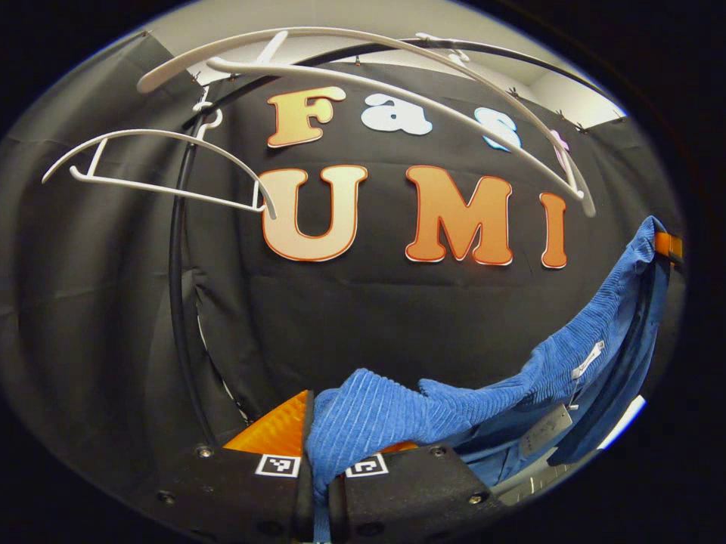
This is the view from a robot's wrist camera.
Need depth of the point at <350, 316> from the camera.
0.665 m from the camera.
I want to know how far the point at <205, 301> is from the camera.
I'd estimate 0.639 m.
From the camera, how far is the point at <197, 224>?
0.619 m, roughly.
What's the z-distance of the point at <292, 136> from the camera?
Roughly 0.619 m.
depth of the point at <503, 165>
About 0.644 m from the camera.
